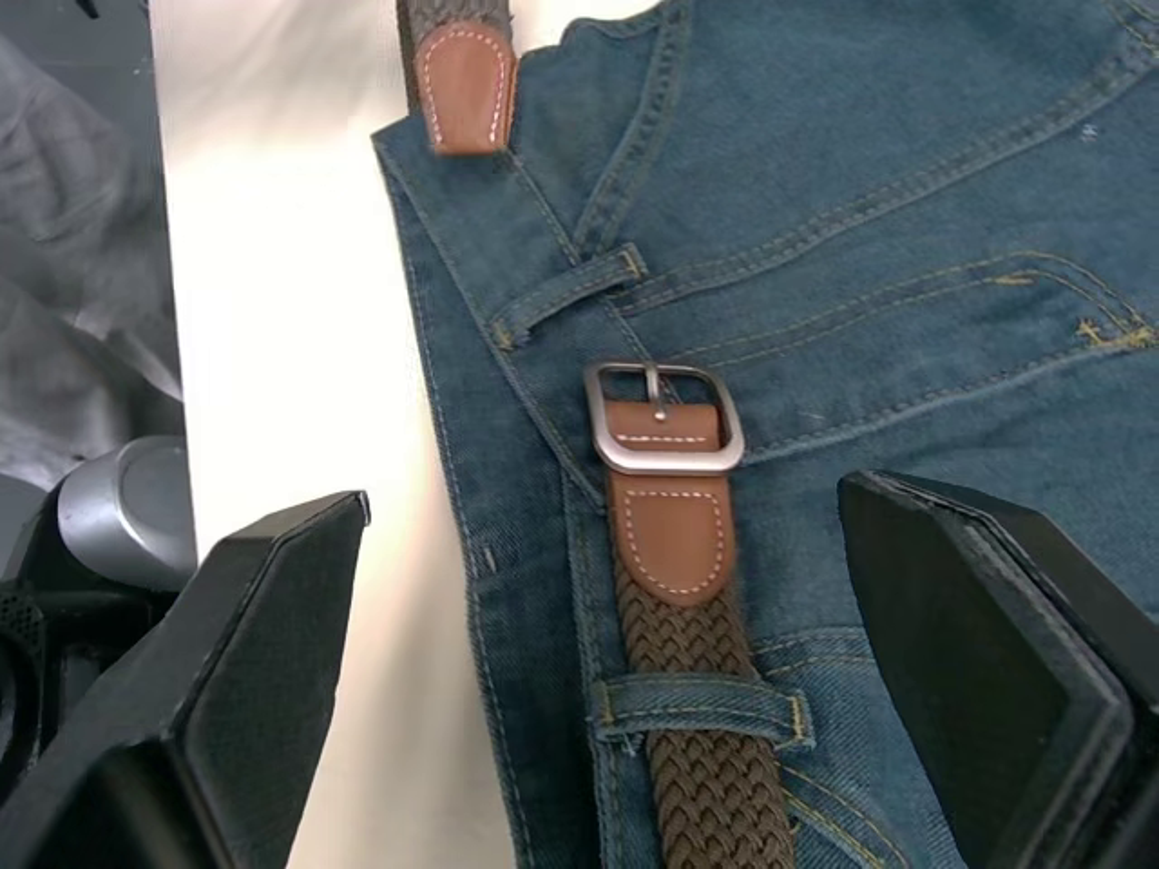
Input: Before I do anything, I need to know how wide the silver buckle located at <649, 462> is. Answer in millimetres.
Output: 42 millimetres
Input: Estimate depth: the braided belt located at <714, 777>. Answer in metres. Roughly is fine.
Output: 0.15 metres
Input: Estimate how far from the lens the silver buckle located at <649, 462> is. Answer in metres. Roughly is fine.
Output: 0.19 metres
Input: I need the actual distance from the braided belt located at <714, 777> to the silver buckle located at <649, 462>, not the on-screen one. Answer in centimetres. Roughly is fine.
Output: 8 centimetres
